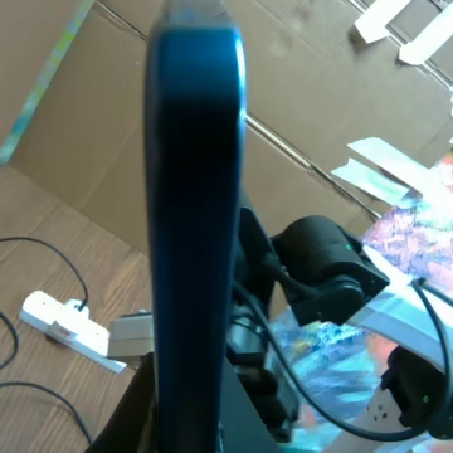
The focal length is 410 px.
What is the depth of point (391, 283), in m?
0.35
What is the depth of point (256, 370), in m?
0.27
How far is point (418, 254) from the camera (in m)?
1.04
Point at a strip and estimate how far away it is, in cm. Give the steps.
Pixel: (356, 174)
Edge pixels: (342, 166), (402, 198)
Span in pixels = sqrt((402 - 342)**2 + (198 - 166)**2) = 68 px
Physical span ~ 16.7 cm
Distance from the camera = focal length * physical span / span in pixels = 410 * 16.7 / 68 = 100.7 cm
